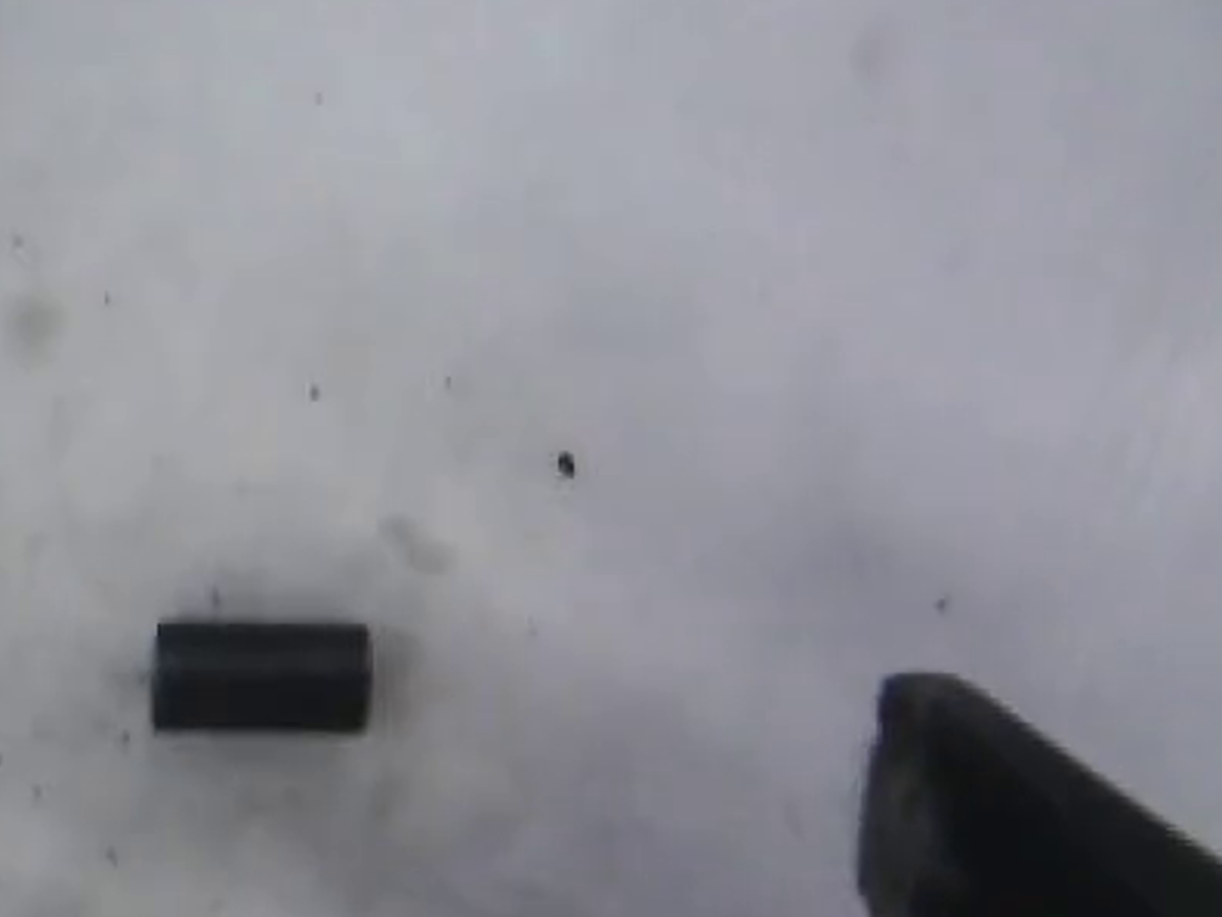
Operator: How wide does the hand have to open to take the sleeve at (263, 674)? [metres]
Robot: 0.017 metres
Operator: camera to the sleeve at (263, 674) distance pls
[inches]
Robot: 9.1 inches
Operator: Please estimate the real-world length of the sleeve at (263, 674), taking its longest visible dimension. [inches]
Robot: 1.3 inches
